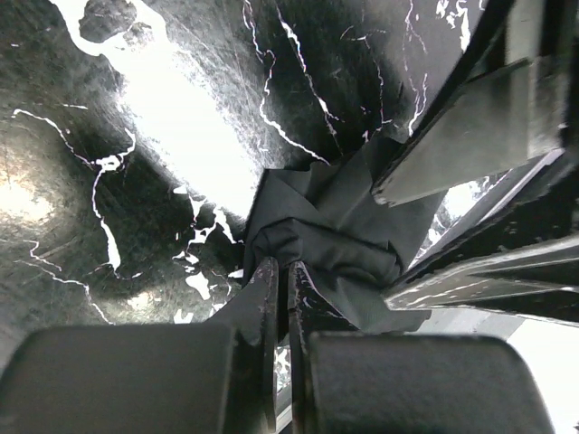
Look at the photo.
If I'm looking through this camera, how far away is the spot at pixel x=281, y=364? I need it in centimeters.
10.7 centimeters
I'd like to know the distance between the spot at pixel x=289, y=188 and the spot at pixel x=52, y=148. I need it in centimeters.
8.4 centimeters
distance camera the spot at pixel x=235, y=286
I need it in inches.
6.2 inches
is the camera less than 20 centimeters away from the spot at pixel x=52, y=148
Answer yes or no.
Yes
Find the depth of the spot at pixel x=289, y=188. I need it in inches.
5.9 inches
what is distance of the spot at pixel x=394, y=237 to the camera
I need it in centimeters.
17.8 centimeters
